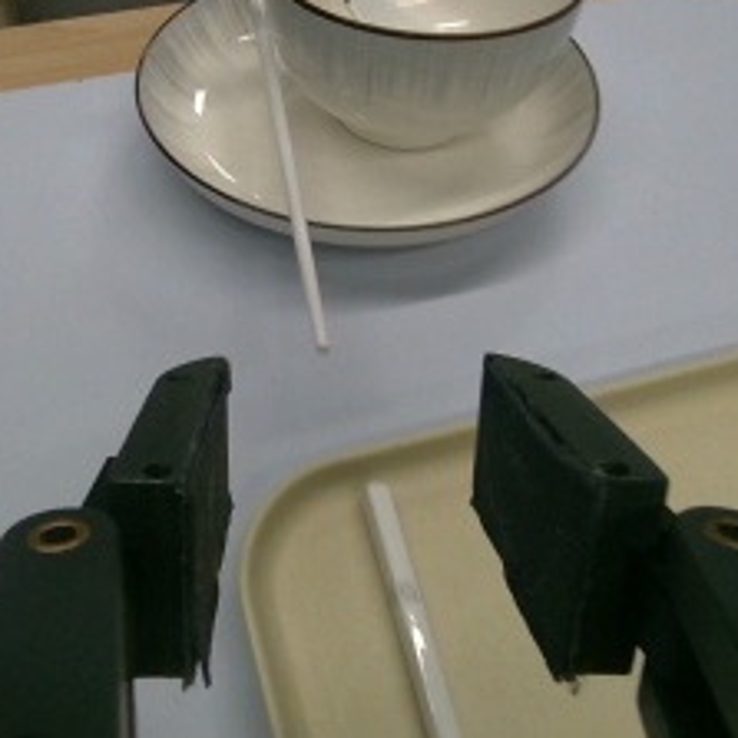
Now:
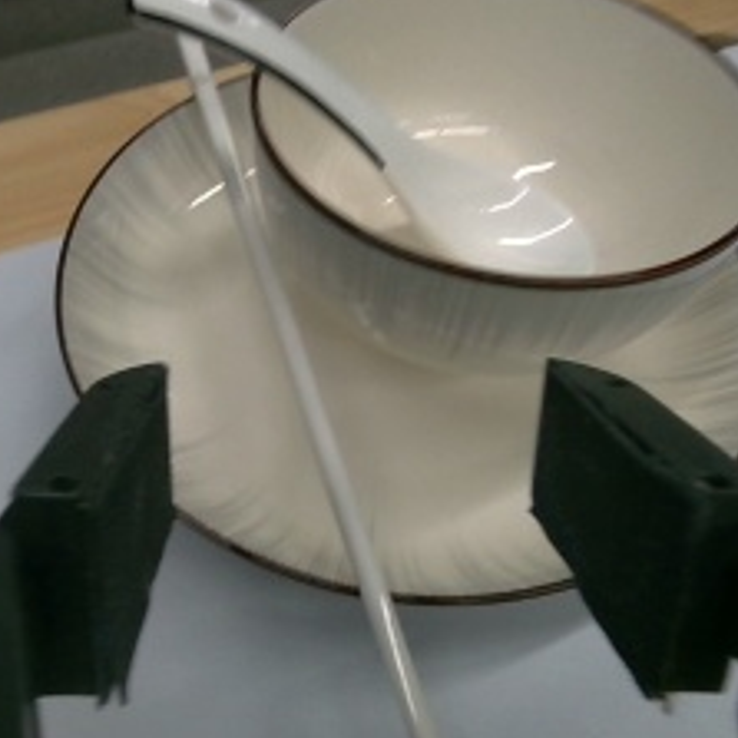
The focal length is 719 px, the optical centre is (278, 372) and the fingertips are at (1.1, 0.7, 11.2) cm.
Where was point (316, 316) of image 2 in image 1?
[305, 109]
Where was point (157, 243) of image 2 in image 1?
[205, 69]
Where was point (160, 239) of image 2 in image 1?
[207, 67]
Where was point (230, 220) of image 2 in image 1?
[256, 57]
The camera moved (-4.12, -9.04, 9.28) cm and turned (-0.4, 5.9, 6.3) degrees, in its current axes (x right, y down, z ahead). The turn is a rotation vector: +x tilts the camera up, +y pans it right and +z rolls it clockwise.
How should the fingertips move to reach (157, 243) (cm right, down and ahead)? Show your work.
In image 1: (205, 69)
Lens distortion: small
With the camera's turn undone = (205, 69) rotated by (0.4, -5.9, -6.3) degrees = (95, 72)
Shift in y = 72 - 243 = -171 px
Pixels from centre = 72 - 372 = -300 px
Depth = (focal length · move down - pixels from centre · move ahead) / shift = (719 · (-9.04) - (-300) · 9.28) / (-171) = (-6499.76 - (-2784)) / (-171) = -3715.76 / (-171) = 21.7 cm
Right of the camera = (x - centre x) · depth / focal length = (157 - 278) · 21.7 / 719 = -3.7 cm
Down from the camera = (y - centre y) · depth / focal length = (243 - 372) · 21.7 / 719 = -3.9 cm
From the fingertips = (right, down, depth) - fingertips = (-3.7, -3.9, 21.7) - (1.1, 0.7, 11.2) = (-4.8, -4.6, 10.5) cm
Between the fingers? no
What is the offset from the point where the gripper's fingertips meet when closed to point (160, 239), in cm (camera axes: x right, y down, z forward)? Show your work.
In image 1: (207, 67)
Lens distortion: small
With the camera's turn undone = (207, 67) rotated by (0.4, -5.9, -6.3) degrees = (97, 69)
Shift in y = 69 - 239 = -170 px
Pixels from centre = 69 - 372 = -303 px
Depth = (focal length · move down - pixels from centre · move ahead) / shift = (719 · (-9.04) - (-303) · 9.28) / (-170) = (-6499.76 - (-2811.84)) / (-170) = -3687.92 / (-170) = 21.7 cm
Right of the camera = (x - centre x) · depth / focal length = (160 - 278) · 21.7 / 719 = -3.6 cm
Down from the camera = (y - centre y) · depth / focal length = (239 - 372) · 21.7 / 719 = -4.0 cm
From the fingertips = (right, down, depth) - fingertips = (-3.6, -4.0, 21.7) - (1.1, 0.7, 11.2) = (-4.7, -4.7, 10.5) cm
Between the fingers? no
